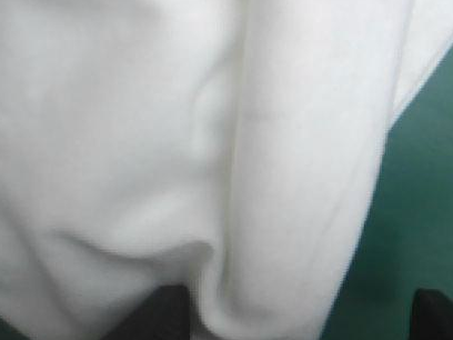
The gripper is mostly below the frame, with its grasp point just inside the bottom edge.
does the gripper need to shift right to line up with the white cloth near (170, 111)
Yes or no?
no

